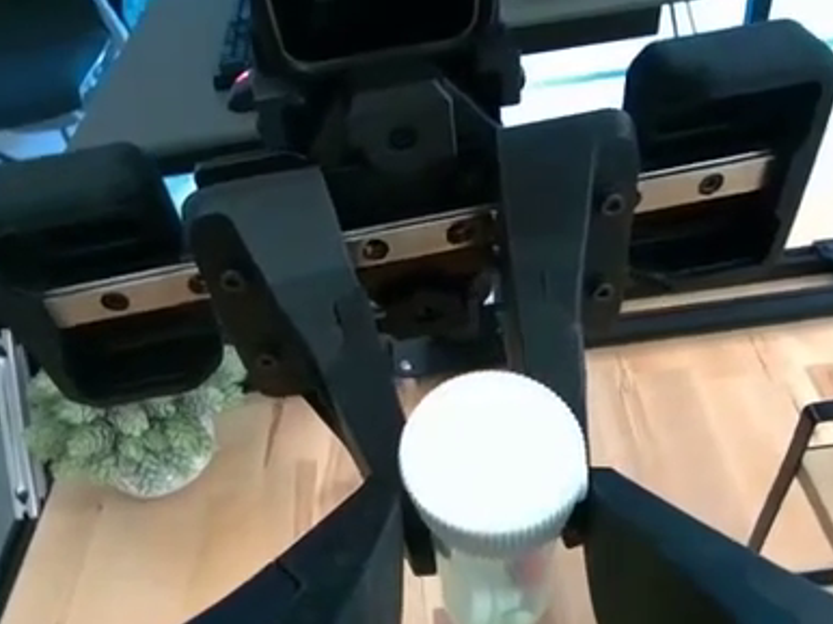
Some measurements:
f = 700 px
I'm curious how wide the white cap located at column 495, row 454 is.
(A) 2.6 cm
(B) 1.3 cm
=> (A)
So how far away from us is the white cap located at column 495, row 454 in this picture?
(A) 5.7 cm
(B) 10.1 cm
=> (B)
